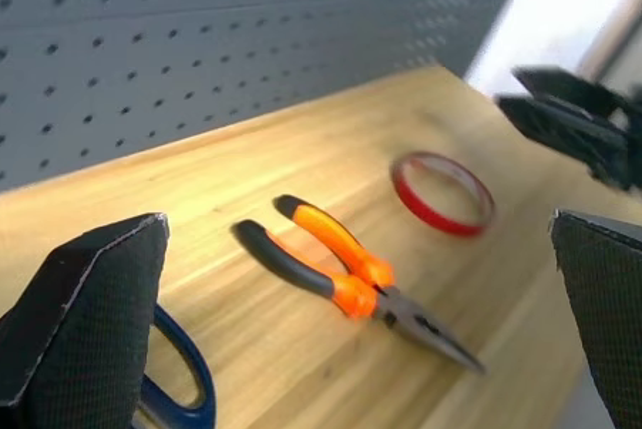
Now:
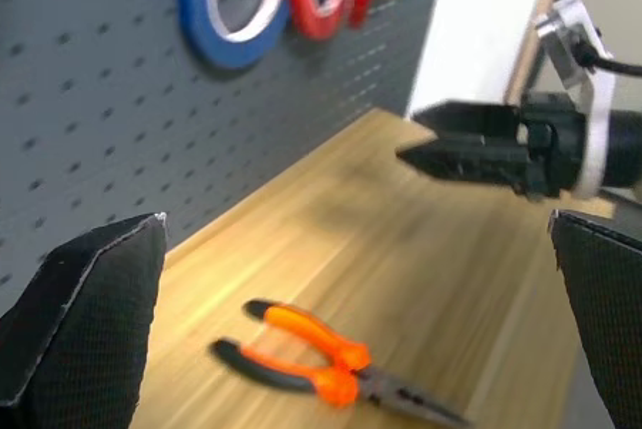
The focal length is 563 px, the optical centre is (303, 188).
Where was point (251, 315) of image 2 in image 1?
[280, 211]
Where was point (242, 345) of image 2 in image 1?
[268, 233]
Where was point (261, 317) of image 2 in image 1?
[290, 215]
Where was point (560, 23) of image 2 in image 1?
moved
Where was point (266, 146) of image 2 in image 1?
[329, 57]
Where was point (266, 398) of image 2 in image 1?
[282, 287]
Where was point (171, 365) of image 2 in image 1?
[192, 232]
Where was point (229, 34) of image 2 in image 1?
out of view
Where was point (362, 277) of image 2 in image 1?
[397, 208]
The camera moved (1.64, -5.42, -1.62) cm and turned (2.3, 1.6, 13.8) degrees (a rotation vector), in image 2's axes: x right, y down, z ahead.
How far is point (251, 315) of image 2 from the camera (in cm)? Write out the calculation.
In image 1: (280, 211)
Lens distortion: small
Without the rotation = (280, 211) rotated by (-2.3, -1.6, -13.8) degrees = (273, 240)
Parallax in y = 240 - 315 = -75 px
Pixels from centre = 240 - 188 = 52 px
Depth = (focal length * move down - pixels from centre * move ahead) / parallax = (563 * (-5.42) - 52 * (-1.62)) / (-75) = (-3051.46 - (-84.24)) / (-75) = -2967.22 / (-75) = 39.6 cm
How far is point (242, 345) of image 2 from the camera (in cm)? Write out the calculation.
In image 1: (268, 233)
Lens distortion: small
Without the rotation = (268, 233) rotated by (-2.3, -1.6, -13.8) degrees = (267, 265)
Parallax in y = 265 - 345 = -80 px
Pixels from centre = 265 - 188 = 77 px
Depth = (focal length * move down - pixels from centre * move ahead) / parallax = (563 * (-5.42) - 77 * (-1.62)) / (-80) = (-3051.46 - (-124.74)) / (-80) = -2926.72 / (-80) = 36.6 cm
